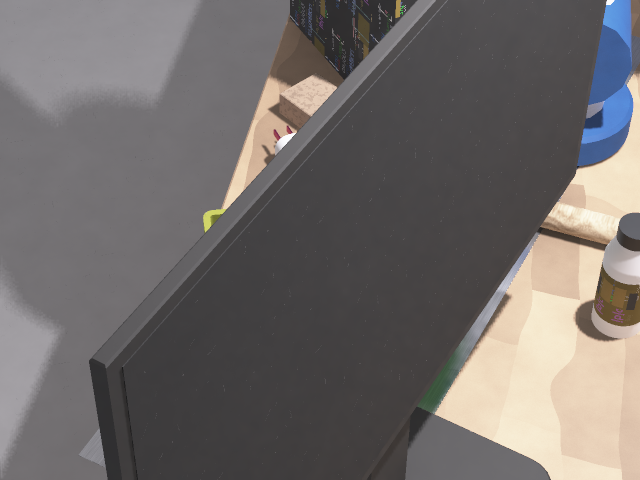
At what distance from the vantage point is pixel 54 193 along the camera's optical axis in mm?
2215

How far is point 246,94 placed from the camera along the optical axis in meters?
2.381

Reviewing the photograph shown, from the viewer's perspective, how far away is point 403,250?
0.822 meters

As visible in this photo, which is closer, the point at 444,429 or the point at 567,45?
the point at 567,45

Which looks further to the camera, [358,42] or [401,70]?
[358,42]

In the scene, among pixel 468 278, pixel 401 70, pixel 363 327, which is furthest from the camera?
pixel 468 278

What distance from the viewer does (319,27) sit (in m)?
1.439

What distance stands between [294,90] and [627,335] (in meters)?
0.393

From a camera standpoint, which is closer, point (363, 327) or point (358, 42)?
point (363, 327)

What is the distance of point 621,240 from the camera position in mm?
1141

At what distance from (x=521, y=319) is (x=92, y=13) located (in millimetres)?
1497

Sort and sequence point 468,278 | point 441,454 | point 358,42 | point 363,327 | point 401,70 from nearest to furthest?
point 401,70 < point 363,327 < point 468,278 < point 441,454 < point 358,42

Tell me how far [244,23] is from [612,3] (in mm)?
1315

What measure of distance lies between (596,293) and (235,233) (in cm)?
63.9

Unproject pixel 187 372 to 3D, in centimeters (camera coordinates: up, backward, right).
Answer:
(-5.6, -62.2, -5.6)

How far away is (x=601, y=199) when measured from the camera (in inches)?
51.84

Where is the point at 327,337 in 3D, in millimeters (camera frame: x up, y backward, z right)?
(-50, -763, 4)

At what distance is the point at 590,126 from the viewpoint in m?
1.332

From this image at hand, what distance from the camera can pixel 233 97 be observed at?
2376 mm

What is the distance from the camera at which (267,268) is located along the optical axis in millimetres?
657

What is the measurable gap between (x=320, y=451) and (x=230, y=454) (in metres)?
0.131

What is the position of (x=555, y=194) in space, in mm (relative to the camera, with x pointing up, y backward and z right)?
(34, -1096, 175)

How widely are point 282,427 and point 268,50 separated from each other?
175.8 centimetres
